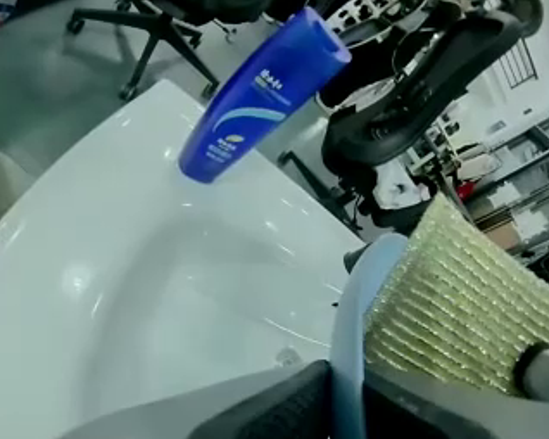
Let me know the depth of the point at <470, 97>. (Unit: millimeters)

around 4047 mm

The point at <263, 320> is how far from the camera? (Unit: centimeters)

around 35.1 cm

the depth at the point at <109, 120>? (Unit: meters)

around 0.225 m

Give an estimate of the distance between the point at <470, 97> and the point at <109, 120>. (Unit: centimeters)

around 601.1 cm

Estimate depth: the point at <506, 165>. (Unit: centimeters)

around 355.5 cm

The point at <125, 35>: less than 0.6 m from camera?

no

